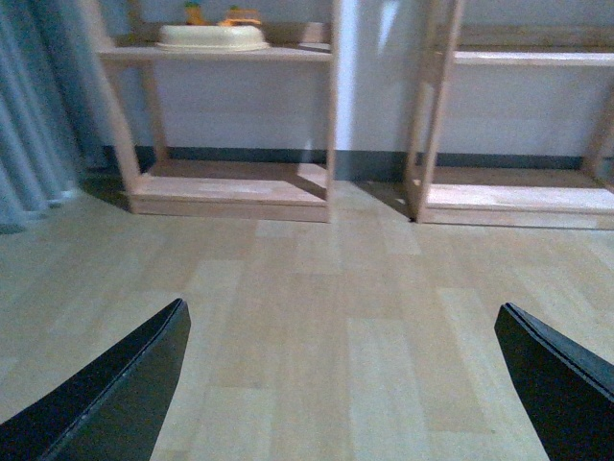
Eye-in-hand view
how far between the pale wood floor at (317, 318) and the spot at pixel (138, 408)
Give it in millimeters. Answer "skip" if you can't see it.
About 749mm

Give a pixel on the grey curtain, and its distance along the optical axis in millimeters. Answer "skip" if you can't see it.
(29, 126), 1081mm

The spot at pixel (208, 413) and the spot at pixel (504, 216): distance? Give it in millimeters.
About 982mm

